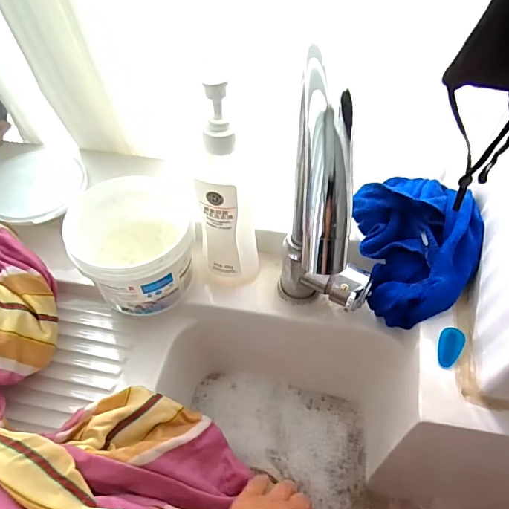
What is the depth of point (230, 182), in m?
0.399
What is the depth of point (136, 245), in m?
0.431
